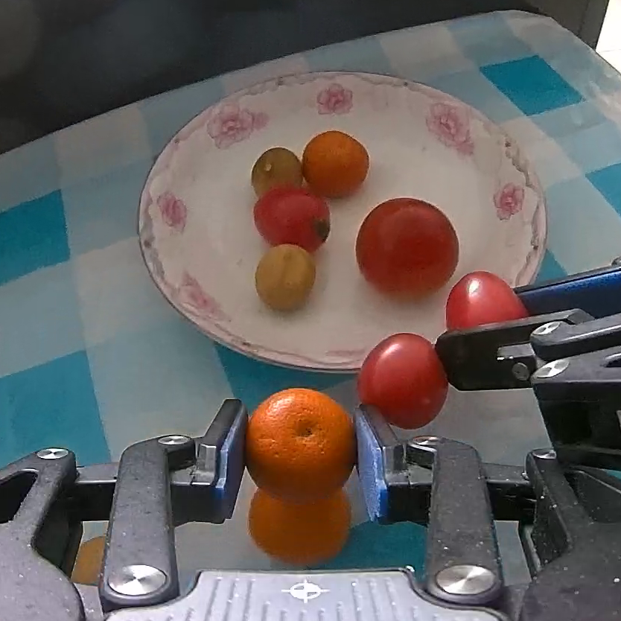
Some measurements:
Prompt: Of the two ends of the x-interval covering the large tomato at (403, 377) and the round orange fruit at (299, 444), which, right or left, is set by the large tomato at (403, 377)?
Response: right

Prompt: Picture this frame reflected across its horizontal center line. On which side of the round orange fruit at (299, 444), left or right, does the large tomato at (403, 377) land?
Response: right

Prompt: Which of the round orange fruit at (299, 444) or the yellow-green fruit at (287, 266) could a straight wire from the camera reach only using the longer length?
Response: the yellow-green fruit

Prompt: Where should a robot be, right or left of the white floral plate at (432, 148), to pull it away from the side edge of the picture it's nearest?
Response: left

